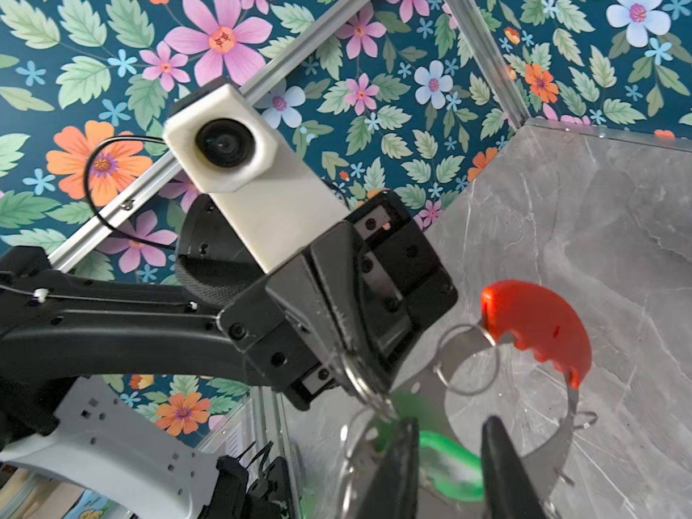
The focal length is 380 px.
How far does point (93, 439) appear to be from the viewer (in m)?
0.411

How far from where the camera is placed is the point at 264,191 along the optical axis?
0.190 m

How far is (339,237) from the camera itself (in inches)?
7.11

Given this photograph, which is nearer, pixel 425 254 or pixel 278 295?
pixel 278 295

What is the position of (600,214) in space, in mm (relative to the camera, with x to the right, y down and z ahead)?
(366, -58, 482)

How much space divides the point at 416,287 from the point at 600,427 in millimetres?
298

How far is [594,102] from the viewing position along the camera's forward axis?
1.831ft

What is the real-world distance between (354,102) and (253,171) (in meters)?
0.607

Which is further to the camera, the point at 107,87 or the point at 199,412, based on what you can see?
the point at 199,412

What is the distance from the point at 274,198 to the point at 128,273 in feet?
2.177

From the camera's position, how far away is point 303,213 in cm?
19.5

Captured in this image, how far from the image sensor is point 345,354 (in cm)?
14.0

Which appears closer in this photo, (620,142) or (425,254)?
(425,254)

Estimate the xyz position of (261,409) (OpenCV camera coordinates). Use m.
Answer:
(-0.143, 0.256, 0.793)

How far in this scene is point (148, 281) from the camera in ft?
2.563

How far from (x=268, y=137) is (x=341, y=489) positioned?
0.412 feet

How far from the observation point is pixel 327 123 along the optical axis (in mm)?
732
